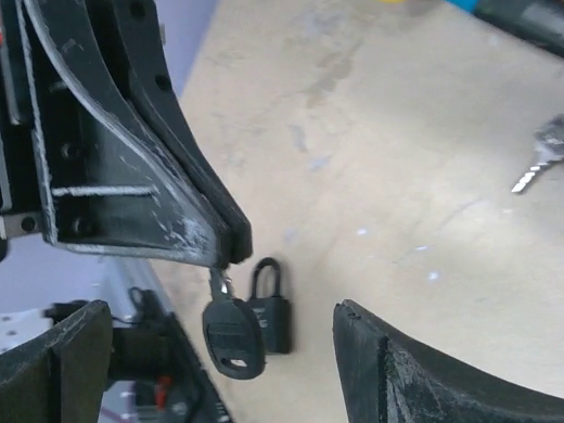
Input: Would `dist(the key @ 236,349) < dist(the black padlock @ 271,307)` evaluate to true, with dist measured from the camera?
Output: yes
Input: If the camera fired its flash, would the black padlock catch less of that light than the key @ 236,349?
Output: yes
